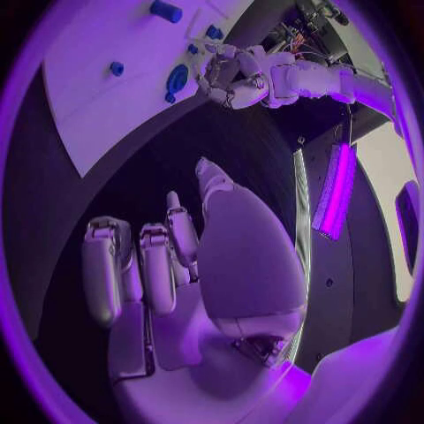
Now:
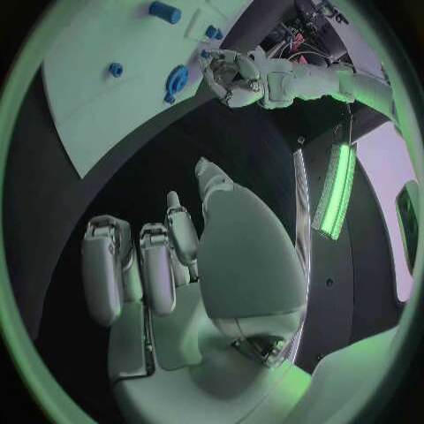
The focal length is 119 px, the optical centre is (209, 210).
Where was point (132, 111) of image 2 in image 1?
[132, 111]
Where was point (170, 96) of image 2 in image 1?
[171, 96]
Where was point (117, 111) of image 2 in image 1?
[117, 110]
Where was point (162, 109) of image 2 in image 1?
[162, 108]
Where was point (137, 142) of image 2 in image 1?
[137, 142]
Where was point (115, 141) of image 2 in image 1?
[115, 141]
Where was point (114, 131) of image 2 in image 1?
[114, 130]
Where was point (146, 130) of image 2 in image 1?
[146, 130]
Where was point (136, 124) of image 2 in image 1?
[136, 123]
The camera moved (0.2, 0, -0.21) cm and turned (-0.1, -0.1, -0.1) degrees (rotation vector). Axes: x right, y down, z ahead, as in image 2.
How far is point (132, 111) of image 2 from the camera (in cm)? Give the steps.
In image 1: (132, 111)
Lens distortion: too large to triangulate
Depth: about 16.6 cm
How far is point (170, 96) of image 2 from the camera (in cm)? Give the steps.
In image 1: (171, 96)
Lens distortion: too large to triangulate
Depth: about 22.3 cm
